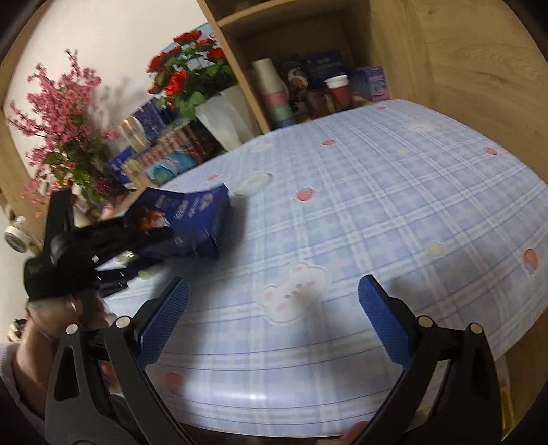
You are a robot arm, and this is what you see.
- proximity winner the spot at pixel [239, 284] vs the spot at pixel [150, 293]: spot at pixel [239, 284]
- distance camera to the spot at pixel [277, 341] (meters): 0.150
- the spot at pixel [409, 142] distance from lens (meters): 0.278
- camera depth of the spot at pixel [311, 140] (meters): 0.410
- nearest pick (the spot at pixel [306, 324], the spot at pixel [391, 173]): spot at pixel [306, 324]
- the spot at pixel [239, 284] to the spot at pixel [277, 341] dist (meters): 0.078
